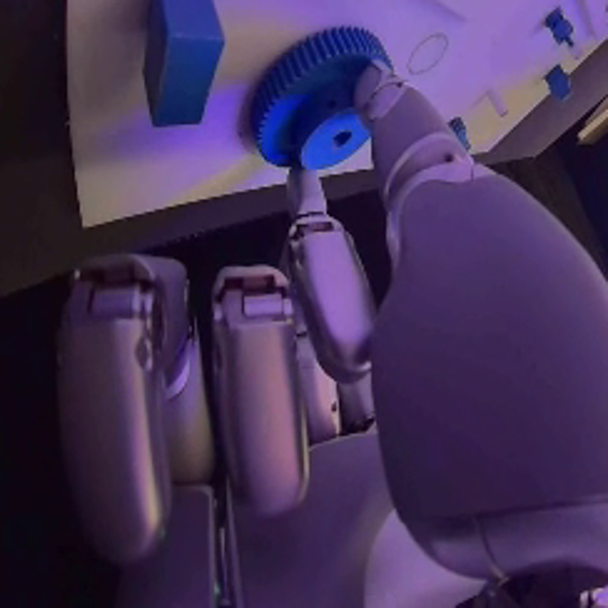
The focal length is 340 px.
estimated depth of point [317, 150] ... 126 mm.
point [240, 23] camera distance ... 85 mm.
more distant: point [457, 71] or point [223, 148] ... Point [457, 71].
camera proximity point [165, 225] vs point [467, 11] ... Point [467, 11].
